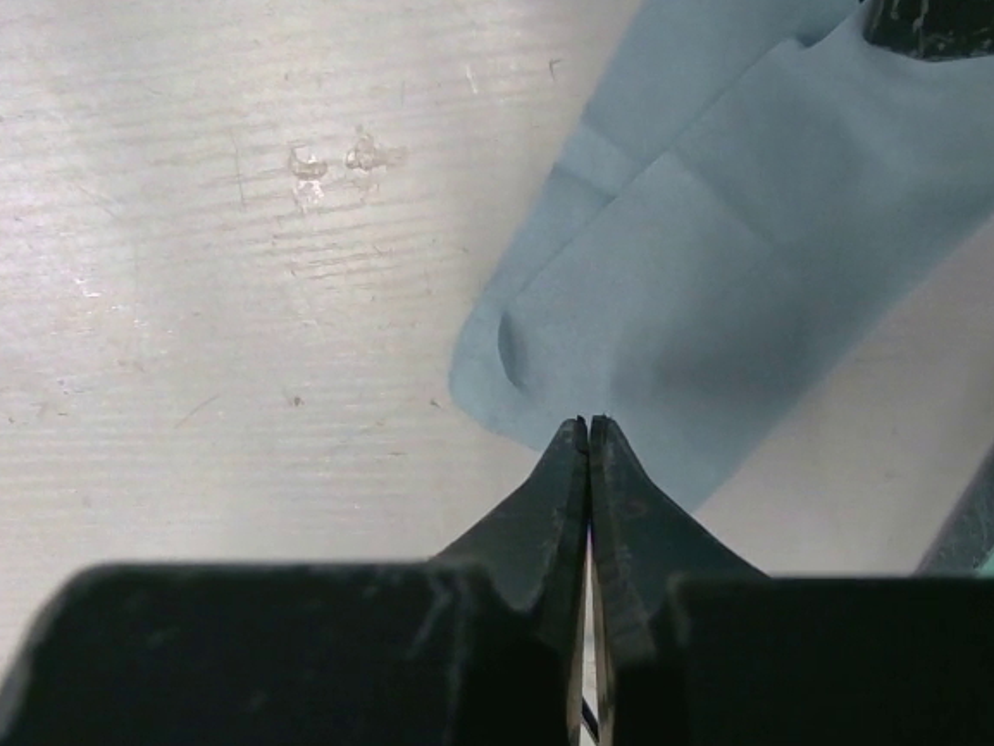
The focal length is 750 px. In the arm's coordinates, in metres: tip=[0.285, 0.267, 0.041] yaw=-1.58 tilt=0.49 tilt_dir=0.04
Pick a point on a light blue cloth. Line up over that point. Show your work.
Light blue cloth: at (769, 186)
Spot straight below the gripper: (593, 387)
Gap right in the picture ≈ 0.037 m
Gap up in the picture ≈ 0.045 m
Picture right, in the arm's axes = (cos(yaw), sin(yaw)) = (cos(-1.58), sin(-1.58)) = (-0.009, -1.000)
Picture up, in the arm's axes = (-sin(yaw), cos(yaw)) = (1.000, -0.009)
Move = gap right × picture right + gap up × picture up = 0.037 × (-0.009, -1.000) + 0.045 × (1.000, -0.009) = (0.045, -0.037) m
Goal = tip + move = (0.285, 0.267) + (0.045, -0.037) = (0.330, 0.230) m
Distance to move = √(0.045² + (-0.037)²) = 0.058 m
Already lined up (within 0.02 m)? 0.058 ≥ 0.02, so no
